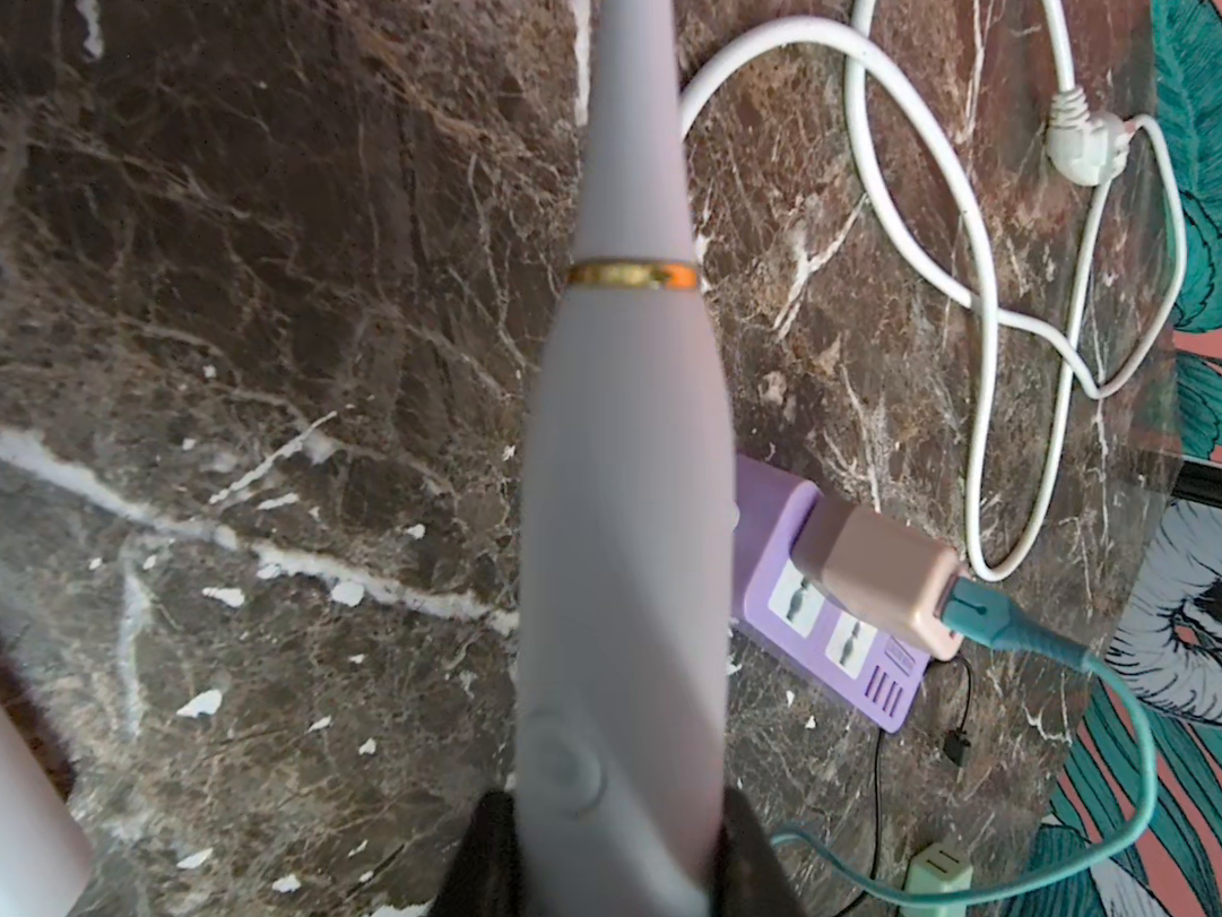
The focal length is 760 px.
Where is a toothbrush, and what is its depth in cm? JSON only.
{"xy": [629, 411], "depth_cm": 7.4}
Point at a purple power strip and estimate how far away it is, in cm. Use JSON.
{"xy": [787, 613], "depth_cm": 25.9}
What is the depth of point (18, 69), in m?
0.125
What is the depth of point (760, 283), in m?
0.265
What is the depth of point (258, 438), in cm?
16.1
